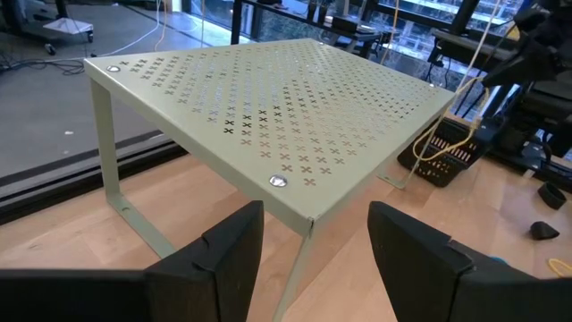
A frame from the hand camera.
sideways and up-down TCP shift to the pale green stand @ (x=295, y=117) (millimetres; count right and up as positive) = [-6, 14]
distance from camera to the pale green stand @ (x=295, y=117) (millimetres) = 218
